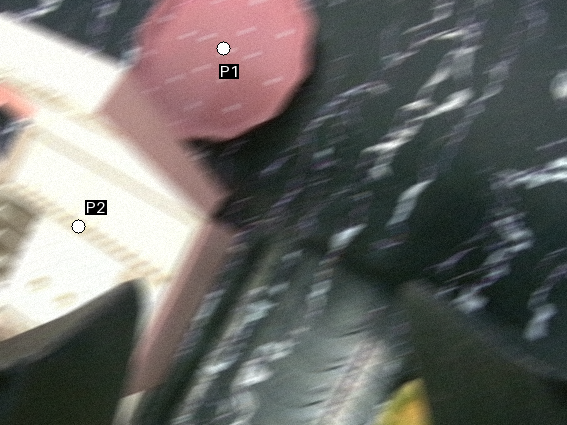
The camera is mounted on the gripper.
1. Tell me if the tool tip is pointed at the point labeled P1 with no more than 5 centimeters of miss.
No.
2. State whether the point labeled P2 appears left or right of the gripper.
Left.
